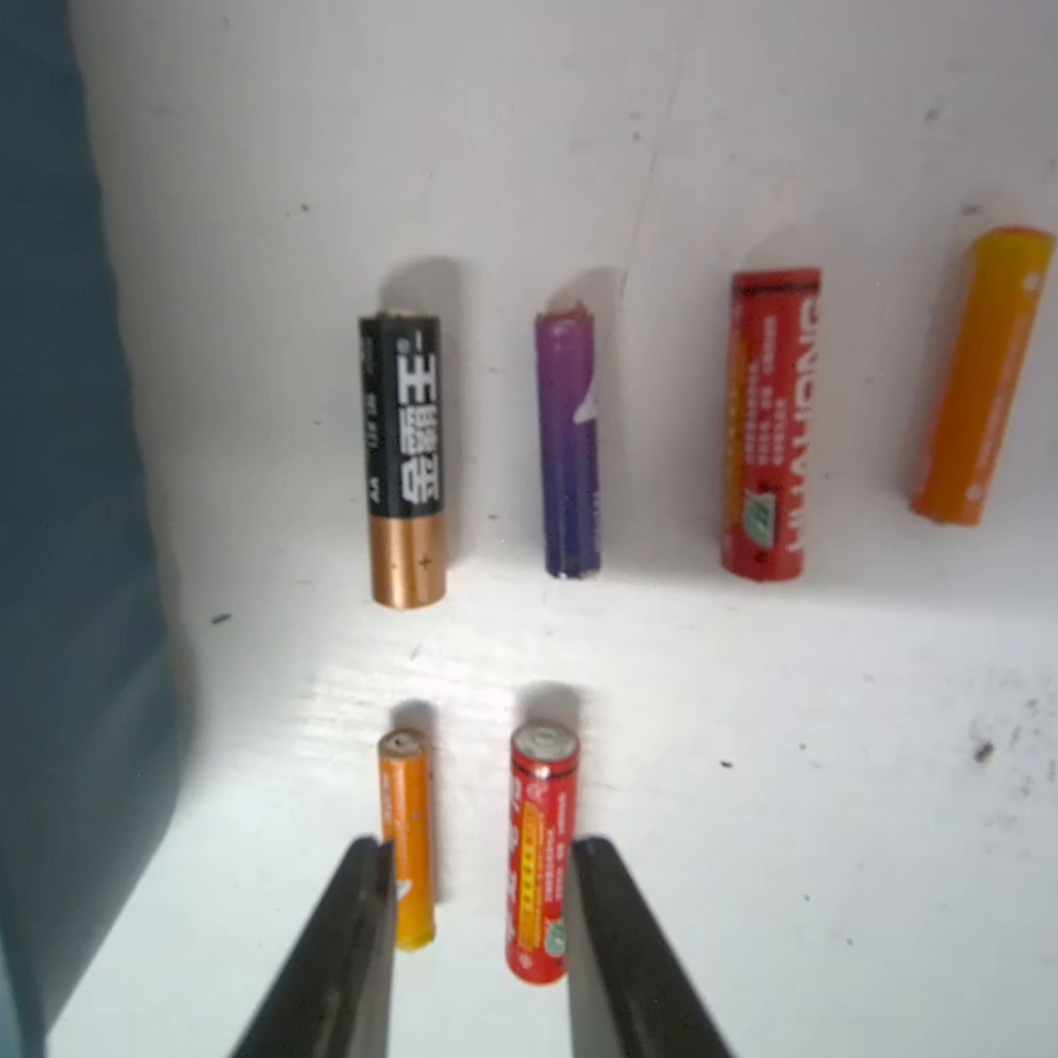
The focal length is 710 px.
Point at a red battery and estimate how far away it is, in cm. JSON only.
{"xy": [540, 853], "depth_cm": 13.5}
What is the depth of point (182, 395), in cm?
13.2
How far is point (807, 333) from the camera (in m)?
0.107
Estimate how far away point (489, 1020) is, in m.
0.157
